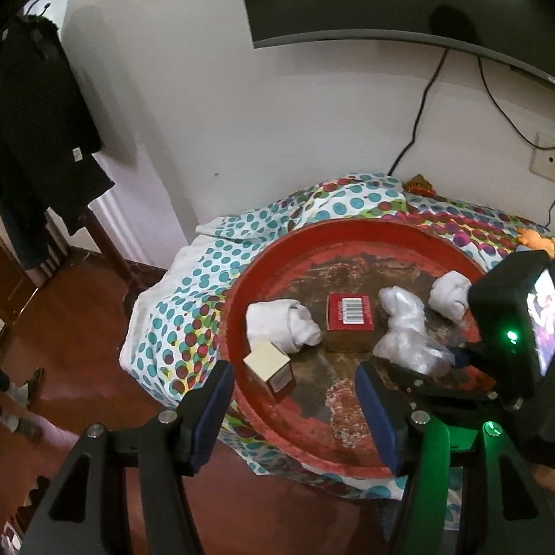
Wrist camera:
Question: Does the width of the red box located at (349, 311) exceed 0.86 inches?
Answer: Yes.

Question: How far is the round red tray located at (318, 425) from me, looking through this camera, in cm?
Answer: Roughly 22.3 centimeters.

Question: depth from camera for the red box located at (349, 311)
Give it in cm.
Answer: 24.9 centimeters from the camera.

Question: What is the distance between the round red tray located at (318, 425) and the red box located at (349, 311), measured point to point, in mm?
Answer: Estimated: 113 millimeters.

